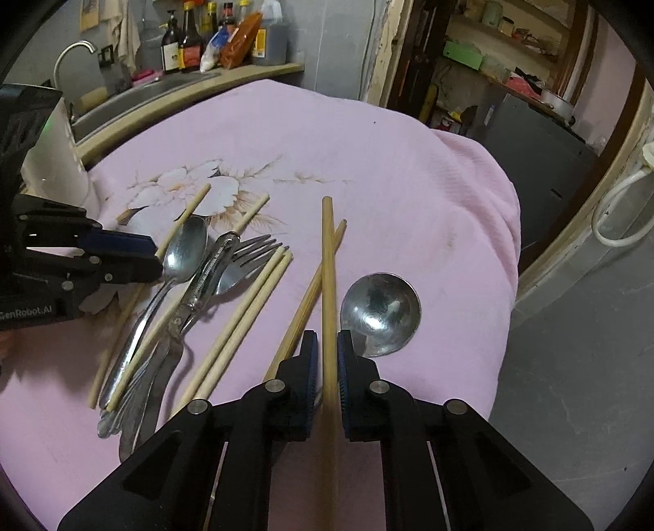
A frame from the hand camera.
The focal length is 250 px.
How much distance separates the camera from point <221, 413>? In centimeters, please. 6.5
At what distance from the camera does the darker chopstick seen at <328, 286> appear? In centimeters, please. 14.3
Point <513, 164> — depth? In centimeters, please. 71.0
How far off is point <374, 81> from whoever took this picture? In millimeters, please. 524
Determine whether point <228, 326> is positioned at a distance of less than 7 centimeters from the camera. No
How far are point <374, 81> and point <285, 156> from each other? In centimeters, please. 53.4
